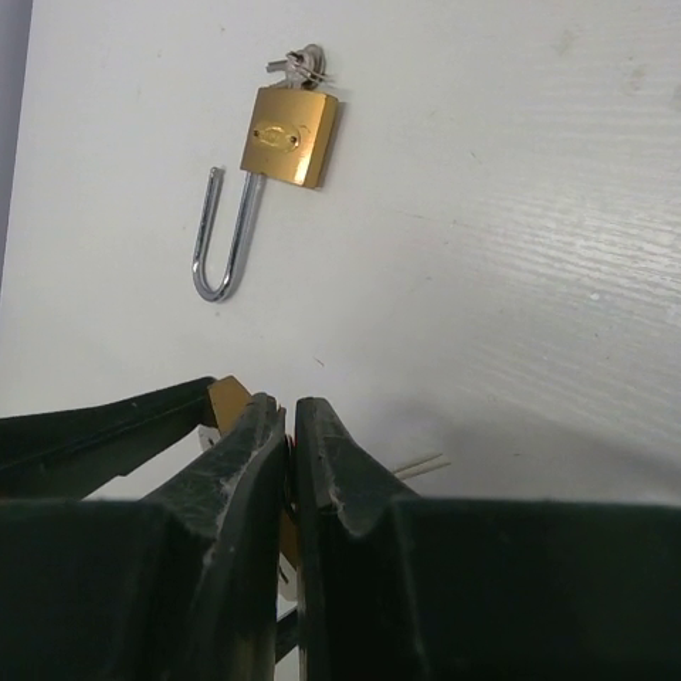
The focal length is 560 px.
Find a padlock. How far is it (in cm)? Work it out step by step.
Location: (292, 124)
Edge pixels: (279, 179), (300, 89)
Size in the image = √((300 − 279)² + (179 − 89)²) = 92 px
True size ≈ 4.5 cm
Distance from the camera = focal length × true size ÷ size in the image = 560 × 4.5 ÷ 92 = 27.4 cm
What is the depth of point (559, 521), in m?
0.033
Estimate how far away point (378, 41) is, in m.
0.261
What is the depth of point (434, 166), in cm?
23.9
